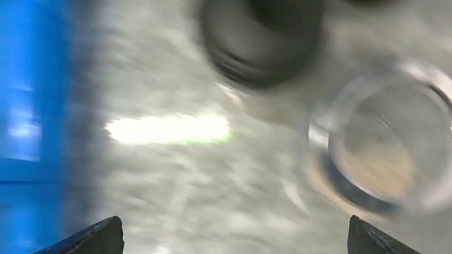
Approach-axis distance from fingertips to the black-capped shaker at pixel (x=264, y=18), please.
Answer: around 0.078 meters
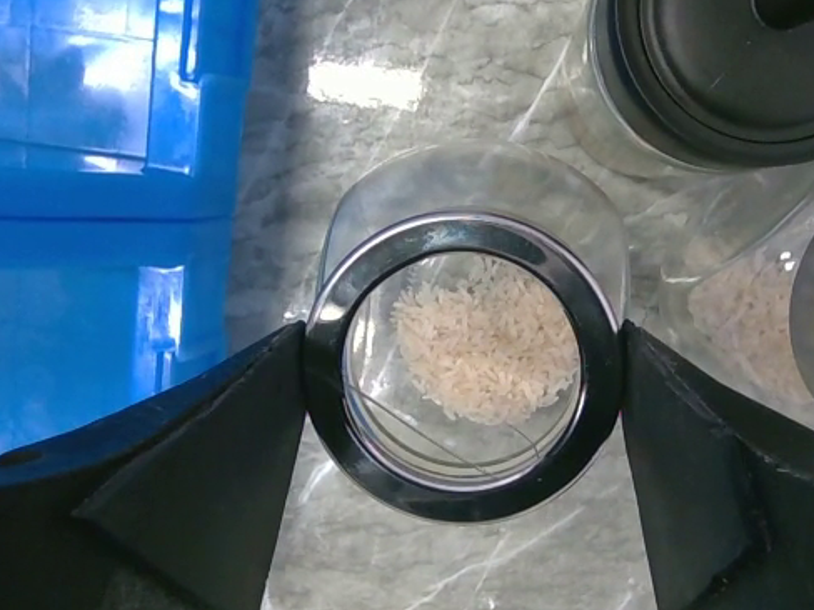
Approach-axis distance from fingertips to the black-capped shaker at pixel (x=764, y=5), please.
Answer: around 0.030 meters
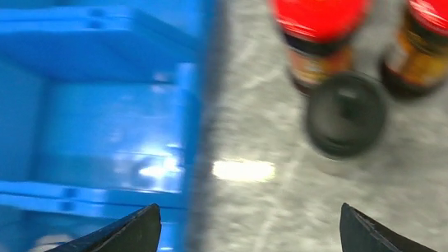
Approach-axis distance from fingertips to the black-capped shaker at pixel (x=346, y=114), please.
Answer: around 0.094 meters
